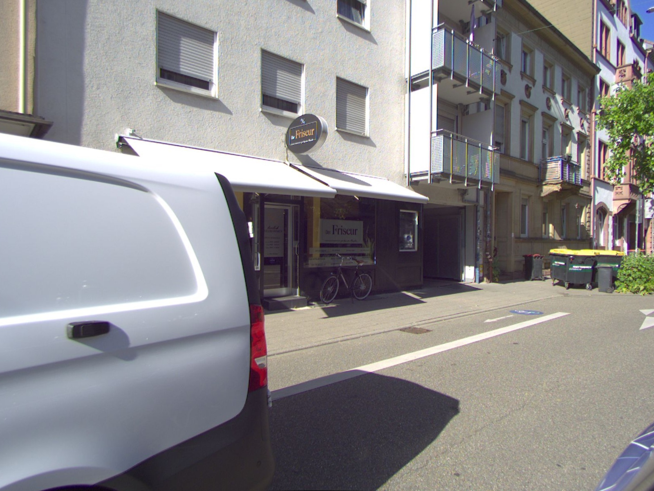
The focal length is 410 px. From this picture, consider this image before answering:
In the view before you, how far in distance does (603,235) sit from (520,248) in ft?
39.7

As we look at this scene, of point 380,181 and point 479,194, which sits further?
point 479,194

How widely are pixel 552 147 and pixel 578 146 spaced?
3.15 m

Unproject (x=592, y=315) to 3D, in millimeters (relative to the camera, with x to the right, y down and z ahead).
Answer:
(5802, 1460, 8991)

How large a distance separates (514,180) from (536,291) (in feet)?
17.5

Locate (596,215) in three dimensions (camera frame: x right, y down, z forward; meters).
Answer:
(15.32, -1.66, 23.31)

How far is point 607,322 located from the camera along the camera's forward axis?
8148 millimetres

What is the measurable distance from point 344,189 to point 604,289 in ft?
36.1

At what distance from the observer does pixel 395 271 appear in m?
11.8

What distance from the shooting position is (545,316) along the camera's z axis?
347 inches

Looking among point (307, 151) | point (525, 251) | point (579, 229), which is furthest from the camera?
point (579, 229)

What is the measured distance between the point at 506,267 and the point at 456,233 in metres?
3.25

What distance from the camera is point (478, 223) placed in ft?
49.0

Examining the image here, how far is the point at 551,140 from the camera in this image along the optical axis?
1971cm

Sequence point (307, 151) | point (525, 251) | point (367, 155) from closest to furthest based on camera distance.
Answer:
point (307, 151), point (367, 155), point (525, 251)

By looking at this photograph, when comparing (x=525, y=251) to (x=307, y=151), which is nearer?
(x=307, y=151)

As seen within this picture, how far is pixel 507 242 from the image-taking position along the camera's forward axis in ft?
55.5

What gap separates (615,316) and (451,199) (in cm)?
615

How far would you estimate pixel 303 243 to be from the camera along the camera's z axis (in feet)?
31.4

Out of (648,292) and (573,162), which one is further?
(573,162)

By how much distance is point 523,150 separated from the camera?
1849 cm

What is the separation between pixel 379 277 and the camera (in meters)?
11.4

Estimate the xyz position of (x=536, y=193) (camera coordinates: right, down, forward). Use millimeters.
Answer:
(9362, -2220, 18180)
